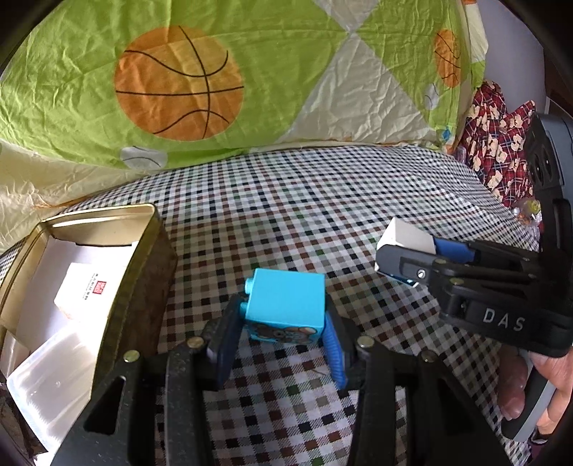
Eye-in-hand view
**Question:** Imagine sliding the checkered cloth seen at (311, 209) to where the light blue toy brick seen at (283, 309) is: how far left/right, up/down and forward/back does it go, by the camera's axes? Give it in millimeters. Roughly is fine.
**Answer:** left 31 mm / down 68 mm / back 120 mm

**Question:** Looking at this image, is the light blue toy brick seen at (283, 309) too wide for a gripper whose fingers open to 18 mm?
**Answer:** yes

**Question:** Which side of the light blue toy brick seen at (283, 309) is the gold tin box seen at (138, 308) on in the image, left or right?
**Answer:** left

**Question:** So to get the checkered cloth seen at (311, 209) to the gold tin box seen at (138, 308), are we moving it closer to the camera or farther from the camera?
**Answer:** closer

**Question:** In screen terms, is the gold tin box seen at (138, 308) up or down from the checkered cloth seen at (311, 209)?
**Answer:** down

